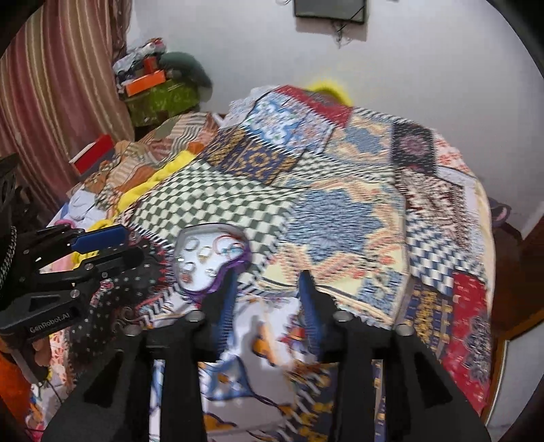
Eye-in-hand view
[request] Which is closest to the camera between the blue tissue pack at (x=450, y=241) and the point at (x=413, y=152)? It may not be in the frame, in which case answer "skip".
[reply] skip
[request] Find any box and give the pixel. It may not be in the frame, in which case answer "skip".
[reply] (x=204, y=262)
